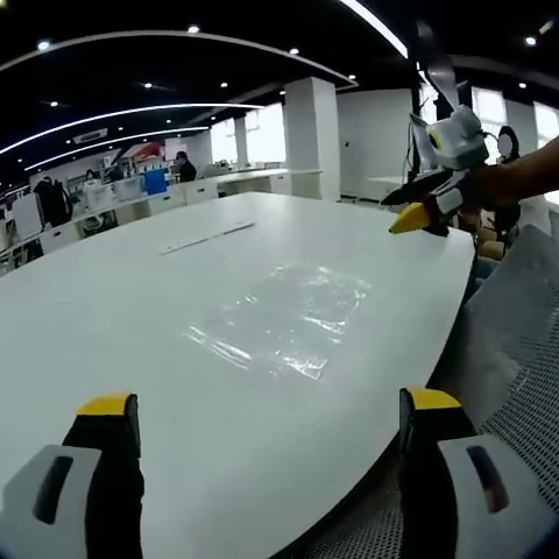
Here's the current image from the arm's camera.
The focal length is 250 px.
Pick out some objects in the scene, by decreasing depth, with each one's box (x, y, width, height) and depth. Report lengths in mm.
1. white desk: [183, 169, 140, 29]; 3401 mm
2. blue box: [144, 169, 24, 27]; 2544 mm
3. white strip: [160, 220, 96, 35]; 742 mm
4. clear plastic bag: [186, 264, 184, 116]; 320 mm

